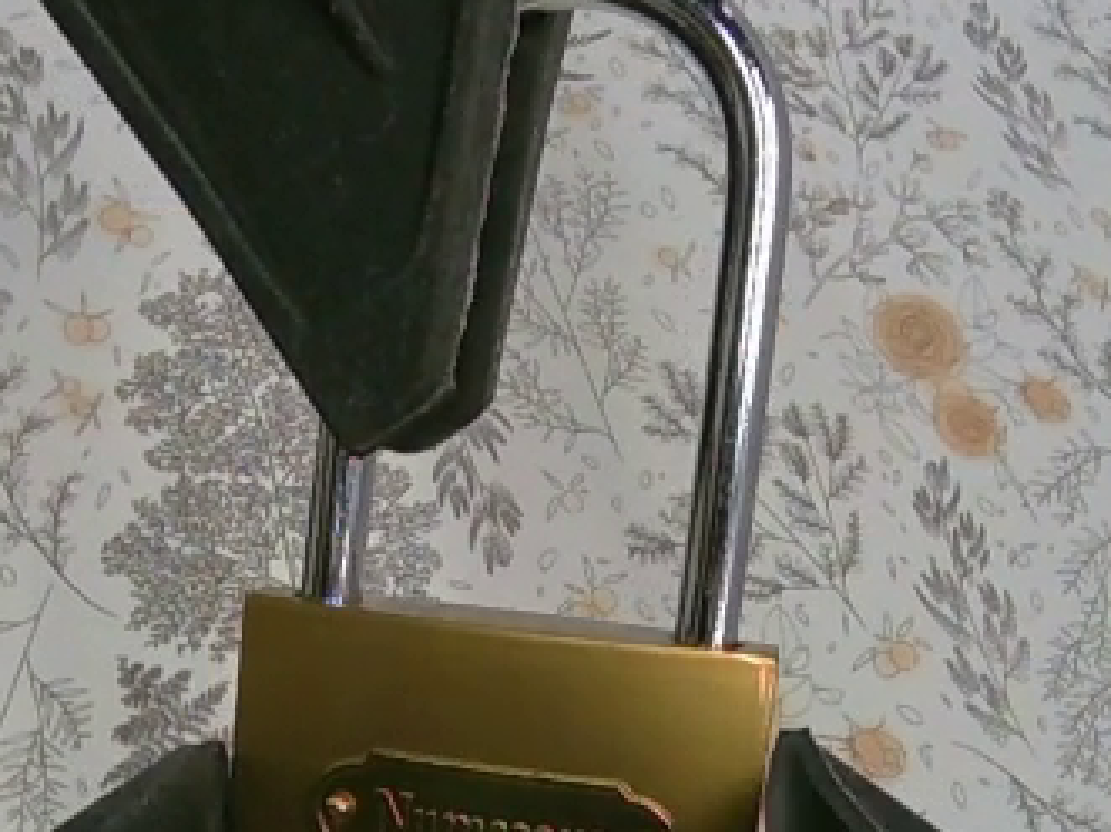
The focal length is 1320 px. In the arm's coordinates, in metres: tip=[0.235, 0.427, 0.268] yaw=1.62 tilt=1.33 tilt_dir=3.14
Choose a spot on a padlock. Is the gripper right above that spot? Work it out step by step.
Padlock: at (491, 810)
Going straight down, the gripper lands at: (499, 774)
Gap right in the picture ~ -0.003 m
Gap up in the picture ~ -0.009 m
Picture right, in the arm's axes = (cos(yaw), sin(yaw)) = (cos(1.62), sin(1.62)) = (-0.049, 0.999)
Picture up, in the arm's axes = (-sin(yaw), cos(yaw)) = (-0.999, -0.049)
Move = gap right * picture right + gap up * picture up = -0.003 * (-0.049, 0.999) + (-0.009) * (-0.999, -0.049) = (0.009, -0.003) m
Target = tip + move = (0.235, 0.427) + (0.009, -0.003) = (0.244, 0.424) m
Length of the move = sqrt(0.009**2 + (-0.003)**2) = 0.009 m
Lined up (within 0.02 m)? 0.009 < 0.02, so yes
